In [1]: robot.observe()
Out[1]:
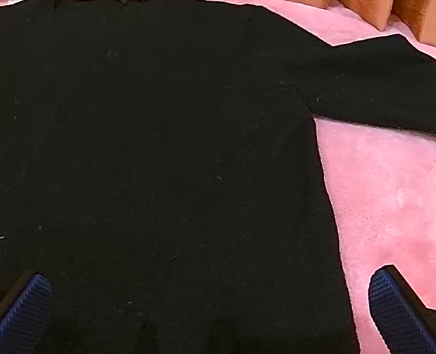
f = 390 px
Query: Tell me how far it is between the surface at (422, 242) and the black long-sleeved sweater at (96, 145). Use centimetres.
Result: Around 21.6cm, point to point.
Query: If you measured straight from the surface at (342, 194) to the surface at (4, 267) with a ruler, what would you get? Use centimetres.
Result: It comes to 20.1cm.
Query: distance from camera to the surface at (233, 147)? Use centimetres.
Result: I'd say 25.6cm.
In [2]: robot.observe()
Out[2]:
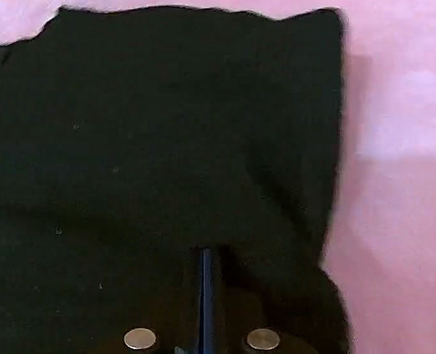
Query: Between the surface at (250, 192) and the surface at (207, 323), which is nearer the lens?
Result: The surface at (207, 323) is closer to the camera.
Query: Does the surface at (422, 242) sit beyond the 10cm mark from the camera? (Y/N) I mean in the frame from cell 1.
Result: Y
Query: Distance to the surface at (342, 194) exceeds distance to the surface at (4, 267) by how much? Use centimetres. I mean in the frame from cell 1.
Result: The gap is 5.8cm.
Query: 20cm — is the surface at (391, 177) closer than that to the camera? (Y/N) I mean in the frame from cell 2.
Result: Y
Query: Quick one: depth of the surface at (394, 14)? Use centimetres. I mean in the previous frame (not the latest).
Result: Somewhere near 47.0cm.
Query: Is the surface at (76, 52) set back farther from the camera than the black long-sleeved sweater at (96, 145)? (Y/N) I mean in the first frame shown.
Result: Y
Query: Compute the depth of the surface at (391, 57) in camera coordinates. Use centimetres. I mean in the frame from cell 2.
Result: The camera is 11.7cm from the surface at (391, 57).
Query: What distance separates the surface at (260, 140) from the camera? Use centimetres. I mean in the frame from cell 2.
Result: Somewhere near 12.8cm.
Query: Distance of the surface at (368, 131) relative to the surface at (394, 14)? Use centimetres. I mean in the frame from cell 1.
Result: Close to 29.4cm.
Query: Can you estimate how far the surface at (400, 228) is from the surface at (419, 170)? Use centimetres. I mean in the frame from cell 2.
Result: Best guess: 1.8cm.
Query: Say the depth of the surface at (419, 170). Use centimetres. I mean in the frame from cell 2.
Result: Depth: 9.7cm.
